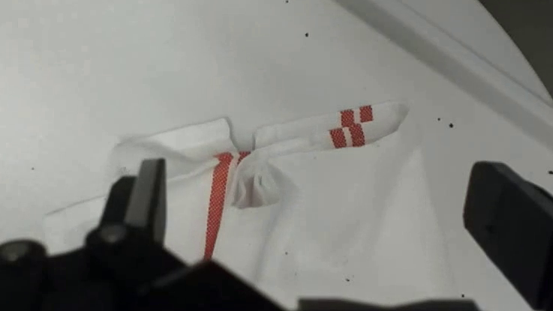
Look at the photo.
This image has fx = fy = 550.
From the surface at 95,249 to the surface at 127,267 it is 0.4 inches.
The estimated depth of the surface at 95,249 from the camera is 4.2 inches.
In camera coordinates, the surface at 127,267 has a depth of 4.1 inches.
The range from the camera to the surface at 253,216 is 15.2 inches.
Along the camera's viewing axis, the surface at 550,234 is 5.4 inches out.
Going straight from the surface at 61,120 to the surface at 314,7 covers 8.0 inches.
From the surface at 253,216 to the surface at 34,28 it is 8.0 inches.
